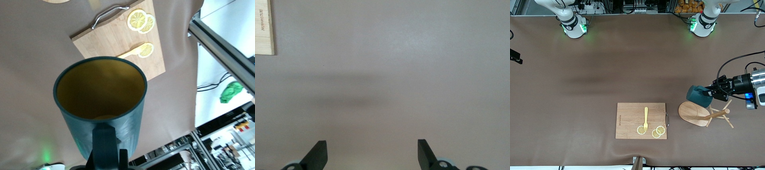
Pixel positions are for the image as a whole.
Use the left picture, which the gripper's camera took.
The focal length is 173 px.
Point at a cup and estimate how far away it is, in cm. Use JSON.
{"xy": [103, 111], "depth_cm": 23.4}
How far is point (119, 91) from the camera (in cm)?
20.8
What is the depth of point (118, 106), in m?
0.226
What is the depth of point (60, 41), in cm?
46.6
